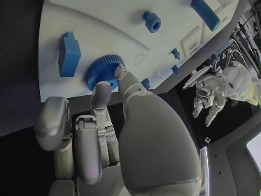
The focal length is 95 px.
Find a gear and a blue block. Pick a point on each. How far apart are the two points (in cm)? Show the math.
Gear: pixel (102, 72), depth ≈ 11.2 cm
Blue block: pixel (68, 54), depth ≈ 5.4 cm
Offset in the image plane ≈ 1.3 cm
Depth offset = 11.2 - 5.4 = 5.8 cm
Straight-line distance = sqrt(offset in the image plane^2 + depth offset^2) = sqrt(1.3^2 + 5.8^2) = 5.9 cm
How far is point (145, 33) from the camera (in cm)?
9.0
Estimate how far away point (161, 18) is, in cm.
7.8
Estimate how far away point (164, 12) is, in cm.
7.3
